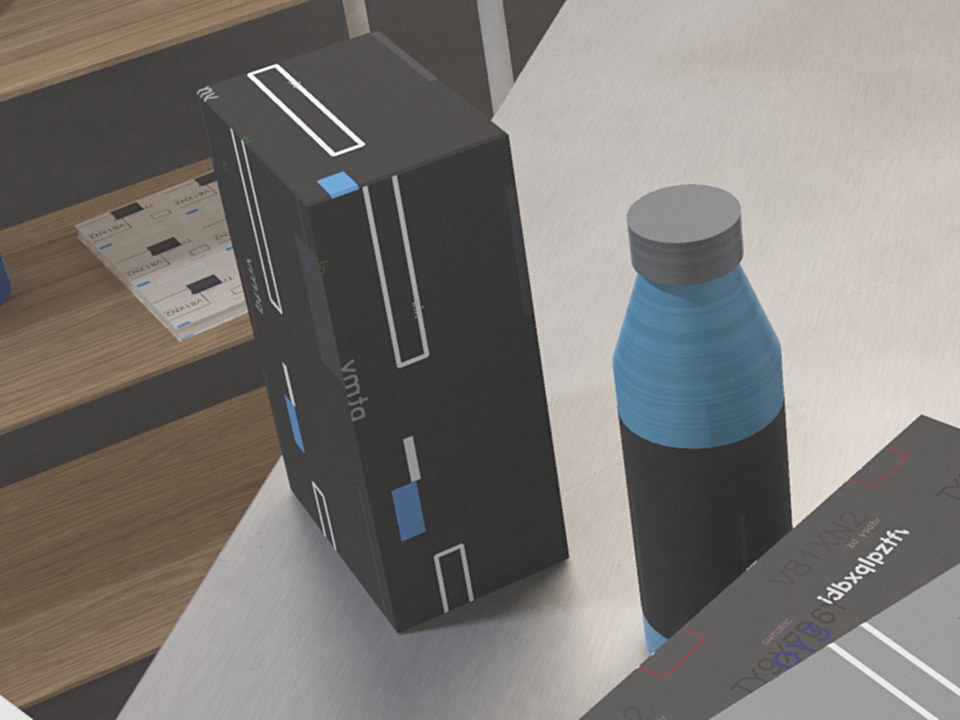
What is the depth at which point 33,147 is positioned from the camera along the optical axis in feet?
8.290

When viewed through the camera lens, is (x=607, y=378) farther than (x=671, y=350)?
Yes

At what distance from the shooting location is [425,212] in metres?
0.556

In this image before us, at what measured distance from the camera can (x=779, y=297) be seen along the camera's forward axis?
2.470ft

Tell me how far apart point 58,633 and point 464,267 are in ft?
4.048

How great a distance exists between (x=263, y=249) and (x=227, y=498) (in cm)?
127.0

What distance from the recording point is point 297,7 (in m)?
2.779

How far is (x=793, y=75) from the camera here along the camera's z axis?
901mm

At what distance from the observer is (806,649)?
1.487ft

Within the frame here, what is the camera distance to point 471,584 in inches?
24.75

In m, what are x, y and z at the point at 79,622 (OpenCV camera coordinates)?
(-0.347, 0.228, 1.730)

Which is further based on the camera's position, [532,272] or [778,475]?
[532,272]

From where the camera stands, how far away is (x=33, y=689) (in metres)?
1.666

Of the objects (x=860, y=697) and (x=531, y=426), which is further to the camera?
(x=531, y=426)

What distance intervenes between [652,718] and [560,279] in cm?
36.0

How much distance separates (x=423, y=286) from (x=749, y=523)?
113mm

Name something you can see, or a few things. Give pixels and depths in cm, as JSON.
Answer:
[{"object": "box", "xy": [392, 320], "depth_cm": 56.8}]

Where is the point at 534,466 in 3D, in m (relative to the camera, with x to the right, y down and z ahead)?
(0.017, 0.033, 0.618)
